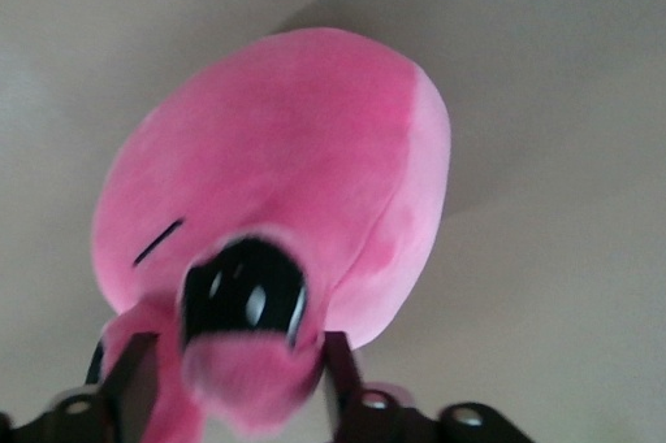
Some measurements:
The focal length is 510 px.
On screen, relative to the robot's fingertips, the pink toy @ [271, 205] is higher.
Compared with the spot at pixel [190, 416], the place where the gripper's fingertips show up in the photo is higher.
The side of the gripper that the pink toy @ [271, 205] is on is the right.
